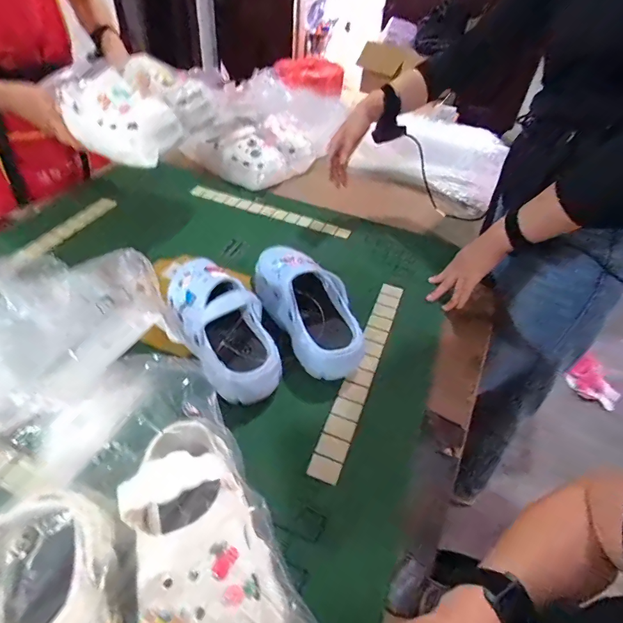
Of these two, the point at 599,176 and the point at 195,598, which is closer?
the point at 195,598

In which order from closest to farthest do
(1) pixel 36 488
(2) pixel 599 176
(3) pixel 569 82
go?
(1) pixel 36 488
(3) pixel 569 82
(2) pixel 599 176

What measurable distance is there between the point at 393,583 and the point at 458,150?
1133 millimetres

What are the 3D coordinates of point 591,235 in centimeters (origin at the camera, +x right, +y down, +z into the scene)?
(44.4, -12.1, 61.1)

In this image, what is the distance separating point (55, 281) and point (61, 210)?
31.7 centimetres

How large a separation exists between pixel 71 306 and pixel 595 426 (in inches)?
64.87

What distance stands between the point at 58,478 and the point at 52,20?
2.656 ft

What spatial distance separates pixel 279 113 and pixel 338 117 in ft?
0.715

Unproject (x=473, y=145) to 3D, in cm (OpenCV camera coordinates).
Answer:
(47.9, -49.1, 113.8)

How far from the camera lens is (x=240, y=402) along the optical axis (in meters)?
0.521

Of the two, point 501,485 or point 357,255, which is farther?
point 501,485

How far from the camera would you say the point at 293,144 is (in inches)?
39.96

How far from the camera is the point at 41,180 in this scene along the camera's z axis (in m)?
0.840

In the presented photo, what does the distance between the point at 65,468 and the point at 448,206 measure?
3.239ft

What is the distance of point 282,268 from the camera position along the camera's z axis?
0.606m

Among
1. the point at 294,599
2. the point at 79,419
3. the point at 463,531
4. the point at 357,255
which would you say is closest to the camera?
the point at 294,599

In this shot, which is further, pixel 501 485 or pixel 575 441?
pixel 575 441

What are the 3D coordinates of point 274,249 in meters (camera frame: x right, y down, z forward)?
(-0.063, -0.106, 0.659)

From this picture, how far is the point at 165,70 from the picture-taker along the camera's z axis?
71.1 cm

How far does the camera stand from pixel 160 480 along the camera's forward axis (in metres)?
0.338

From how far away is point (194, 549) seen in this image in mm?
330

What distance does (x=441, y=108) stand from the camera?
123.1cm

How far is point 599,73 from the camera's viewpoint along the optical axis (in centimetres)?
53.0
